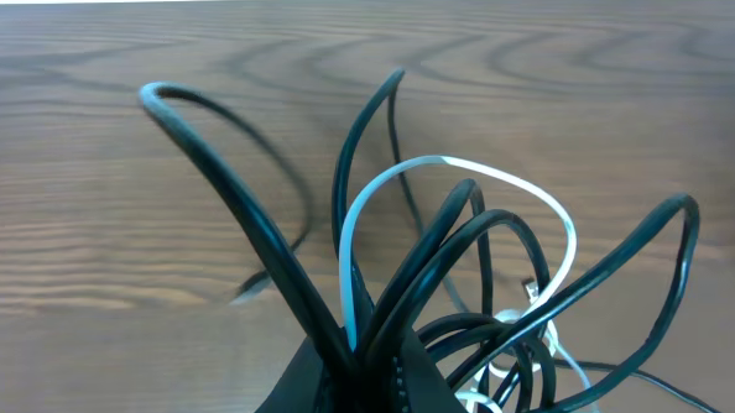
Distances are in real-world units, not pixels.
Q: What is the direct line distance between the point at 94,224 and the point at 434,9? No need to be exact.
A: 43 cm.
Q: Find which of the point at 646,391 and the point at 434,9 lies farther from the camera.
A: The point at 434,9.
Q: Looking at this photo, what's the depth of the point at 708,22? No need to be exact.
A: 49 cm.
